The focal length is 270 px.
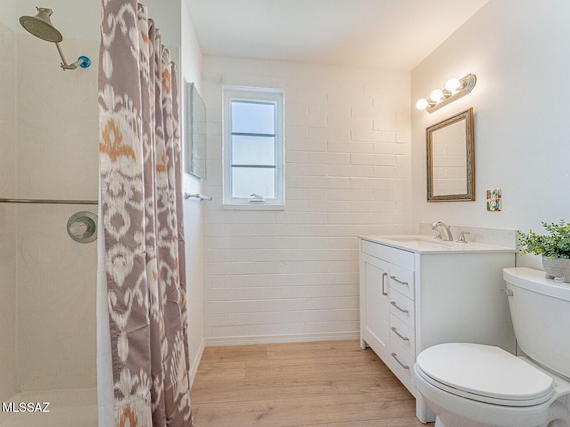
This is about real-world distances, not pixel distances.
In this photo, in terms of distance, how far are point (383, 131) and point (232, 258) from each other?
64.0 inches

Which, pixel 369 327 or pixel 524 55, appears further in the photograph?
pixel 369 327

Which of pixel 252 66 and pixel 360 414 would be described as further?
pixel 252 66

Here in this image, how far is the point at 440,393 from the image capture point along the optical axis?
3.35 feet

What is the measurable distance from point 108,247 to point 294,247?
1509mm

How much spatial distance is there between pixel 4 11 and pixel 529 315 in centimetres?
284

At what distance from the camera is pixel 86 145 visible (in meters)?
1.51

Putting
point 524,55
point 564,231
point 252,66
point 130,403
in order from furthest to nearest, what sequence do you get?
point 252,66
point 524,55
point 564,231
point 130,403

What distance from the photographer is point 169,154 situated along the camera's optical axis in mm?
1229

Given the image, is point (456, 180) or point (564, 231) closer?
point (564, 231)

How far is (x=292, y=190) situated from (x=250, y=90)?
2.88 feet

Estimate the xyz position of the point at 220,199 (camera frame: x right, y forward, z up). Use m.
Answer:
(-0.51, 2.15, 0.11)

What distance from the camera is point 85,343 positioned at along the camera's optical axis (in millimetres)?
1519

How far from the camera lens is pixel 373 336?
76.0 inches

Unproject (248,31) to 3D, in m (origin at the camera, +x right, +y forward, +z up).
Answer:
(-0.25, 1.84, 1.23)

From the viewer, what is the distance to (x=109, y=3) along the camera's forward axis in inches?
34.5

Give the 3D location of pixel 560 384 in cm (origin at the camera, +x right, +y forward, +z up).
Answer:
(103, 104, -64)

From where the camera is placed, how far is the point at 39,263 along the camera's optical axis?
1.47m

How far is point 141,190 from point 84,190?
0.87 meters

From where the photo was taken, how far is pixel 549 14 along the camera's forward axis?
1.29m

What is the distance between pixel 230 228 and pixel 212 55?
1.36 metres

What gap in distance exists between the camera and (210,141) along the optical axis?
2.14 meters

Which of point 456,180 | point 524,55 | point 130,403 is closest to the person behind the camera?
point 130,403
